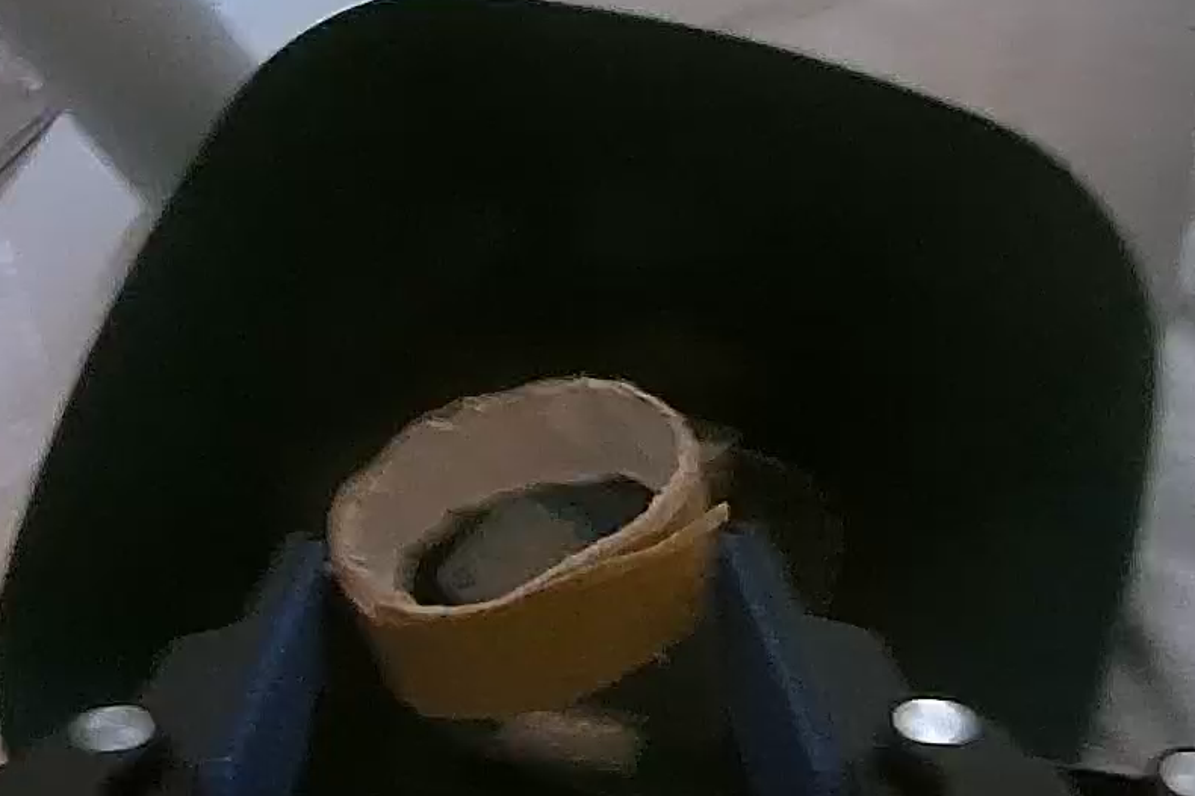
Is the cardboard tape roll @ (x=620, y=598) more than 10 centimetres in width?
No

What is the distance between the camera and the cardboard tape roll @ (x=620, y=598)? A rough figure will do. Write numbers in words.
Ten centimetres

